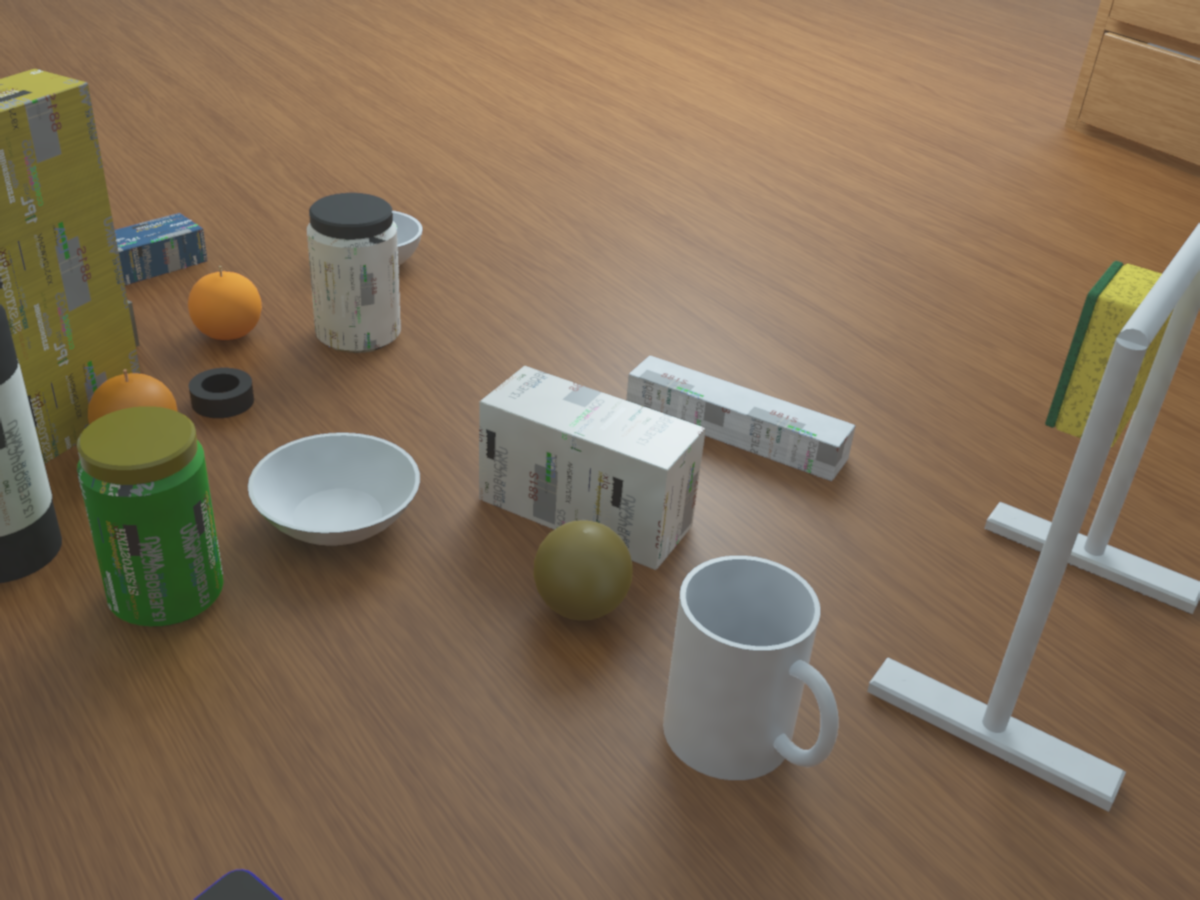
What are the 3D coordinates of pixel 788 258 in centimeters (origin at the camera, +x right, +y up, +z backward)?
(21.3, 21.6, -135.0)

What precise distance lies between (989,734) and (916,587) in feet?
0.506

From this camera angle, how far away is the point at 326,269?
3.509 feet

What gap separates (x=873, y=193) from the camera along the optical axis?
1.525 metres

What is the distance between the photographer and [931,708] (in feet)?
2.541

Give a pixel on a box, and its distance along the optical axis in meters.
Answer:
(743, 417), 1.011 meters

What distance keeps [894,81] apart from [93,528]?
1.543 meters

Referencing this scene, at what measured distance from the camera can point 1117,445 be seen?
1.071 metres

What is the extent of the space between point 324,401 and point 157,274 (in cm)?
30.2

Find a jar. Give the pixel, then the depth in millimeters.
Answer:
[354,272], 1067 millimeters

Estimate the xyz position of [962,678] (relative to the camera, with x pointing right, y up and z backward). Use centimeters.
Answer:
(24.7, -15.6, -81.6)

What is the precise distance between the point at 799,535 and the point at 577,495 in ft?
0.594

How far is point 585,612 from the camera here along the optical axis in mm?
809

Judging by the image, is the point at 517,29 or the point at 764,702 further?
the point at 517,29

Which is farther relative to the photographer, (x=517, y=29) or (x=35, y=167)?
(x=517, y=29)

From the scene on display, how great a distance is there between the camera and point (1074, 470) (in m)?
0.650

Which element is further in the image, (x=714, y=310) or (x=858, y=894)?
(x=714, y=310)

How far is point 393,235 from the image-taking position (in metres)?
1.079

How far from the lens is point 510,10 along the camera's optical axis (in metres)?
2.125
